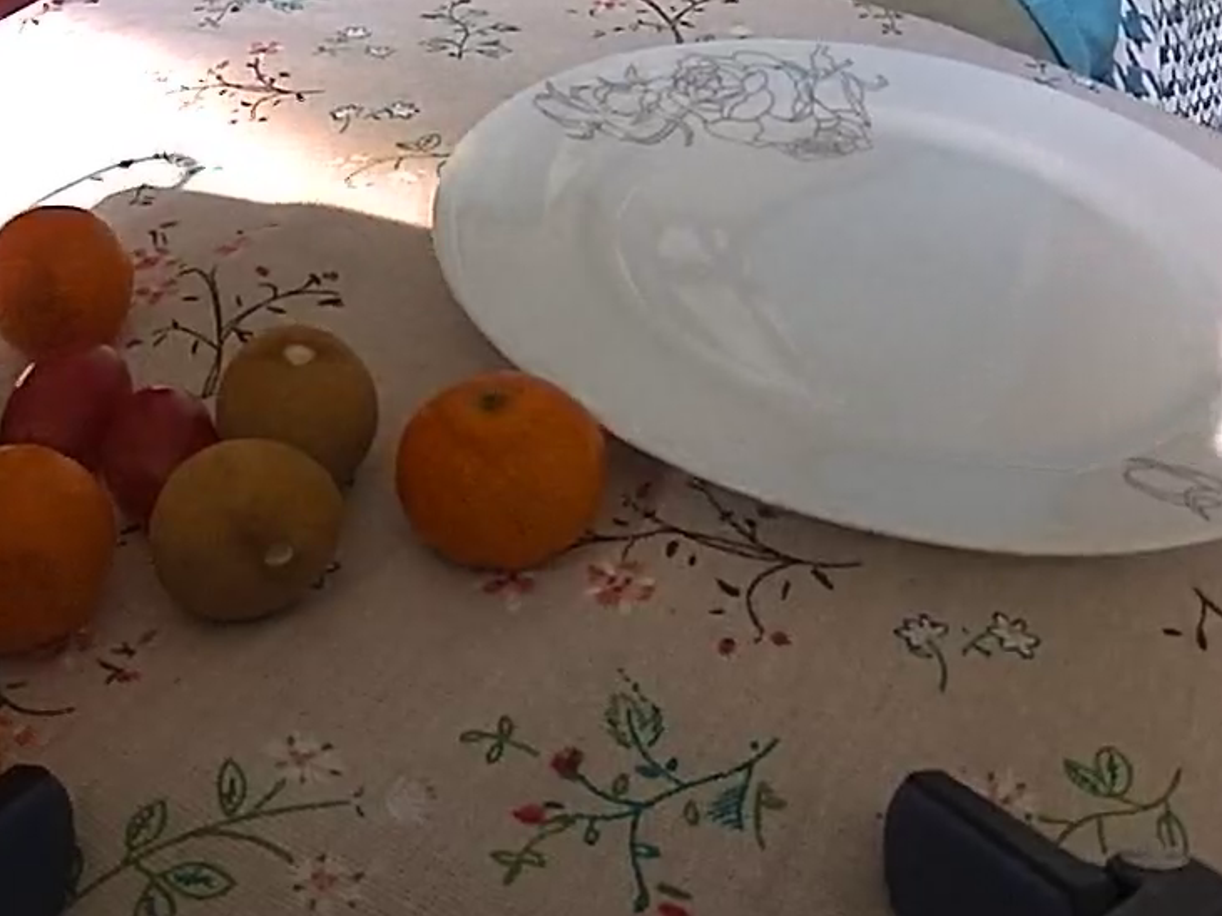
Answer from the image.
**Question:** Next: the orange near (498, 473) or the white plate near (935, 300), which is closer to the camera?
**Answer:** Should be the orange.

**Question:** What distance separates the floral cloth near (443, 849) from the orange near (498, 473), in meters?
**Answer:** About 0.057 meters.

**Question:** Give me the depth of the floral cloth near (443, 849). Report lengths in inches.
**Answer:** Looks like 6.0 inches.

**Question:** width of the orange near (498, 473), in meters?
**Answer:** I'd say 0.031 meters.

